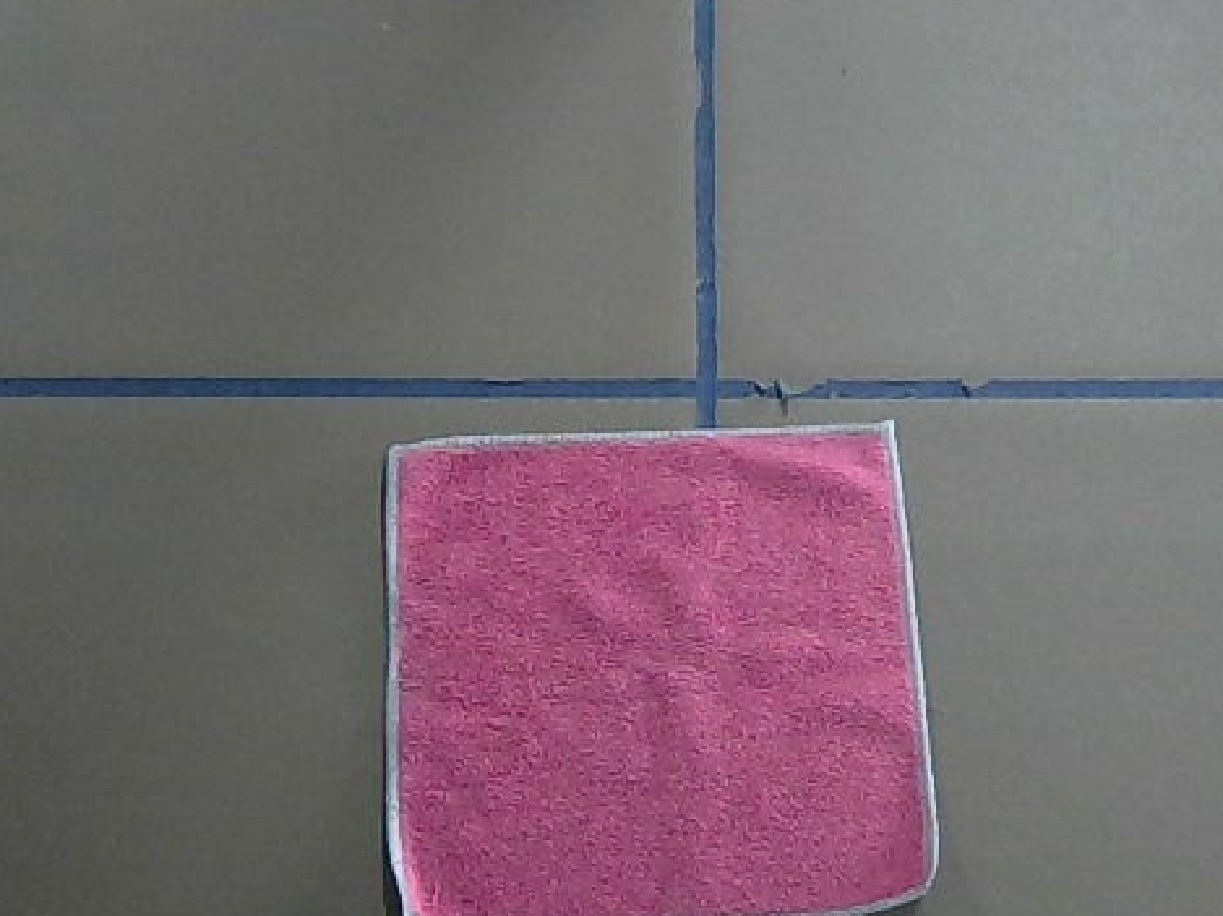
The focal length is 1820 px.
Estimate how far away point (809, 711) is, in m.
0.84
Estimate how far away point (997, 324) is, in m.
0.91
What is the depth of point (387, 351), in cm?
90.2
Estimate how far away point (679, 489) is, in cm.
86.9
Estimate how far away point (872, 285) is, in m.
0.92
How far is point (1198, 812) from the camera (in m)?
0.82
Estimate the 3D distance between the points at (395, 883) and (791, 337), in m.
0.33
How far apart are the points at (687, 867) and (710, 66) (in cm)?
43.2
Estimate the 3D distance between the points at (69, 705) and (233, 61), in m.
0.36
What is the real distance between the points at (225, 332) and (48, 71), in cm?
18.7
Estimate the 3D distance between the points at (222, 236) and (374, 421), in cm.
13.4
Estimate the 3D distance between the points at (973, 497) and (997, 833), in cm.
16.6
